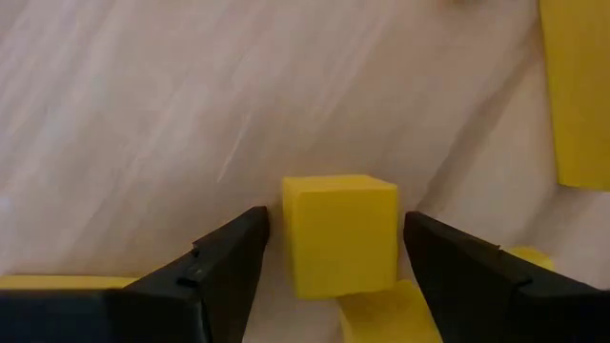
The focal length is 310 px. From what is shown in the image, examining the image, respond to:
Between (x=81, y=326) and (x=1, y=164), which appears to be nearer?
(x=81, y=326)

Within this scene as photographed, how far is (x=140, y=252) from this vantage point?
99 millimetres

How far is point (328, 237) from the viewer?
0.081m

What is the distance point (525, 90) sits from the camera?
11.7cm

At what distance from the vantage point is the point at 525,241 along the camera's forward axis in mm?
125

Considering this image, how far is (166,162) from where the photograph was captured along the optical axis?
9.8 cm

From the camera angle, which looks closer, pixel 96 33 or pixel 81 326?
pixel 81 326

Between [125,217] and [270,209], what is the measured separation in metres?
0.046

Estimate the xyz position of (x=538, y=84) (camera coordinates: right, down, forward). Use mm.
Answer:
(89, -35, 118)

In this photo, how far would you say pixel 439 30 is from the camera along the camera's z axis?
0.355ft

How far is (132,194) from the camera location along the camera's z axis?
0.097 m

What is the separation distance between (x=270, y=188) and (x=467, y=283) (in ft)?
0.207

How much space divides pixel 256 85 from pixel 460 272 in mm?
79

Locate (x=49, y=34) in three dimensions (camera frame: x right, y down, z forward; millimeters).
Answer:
(-74, -40, 88)

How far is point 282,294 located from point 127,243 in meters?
0.054

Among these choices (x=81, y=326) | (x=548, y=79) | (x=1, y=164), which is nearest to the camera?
(x=81, y=326)

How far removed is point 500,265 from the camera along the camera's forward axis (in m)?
0.066

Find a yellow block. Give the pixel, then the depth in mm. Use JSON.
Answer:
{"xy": [340, 233], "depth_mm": 81}
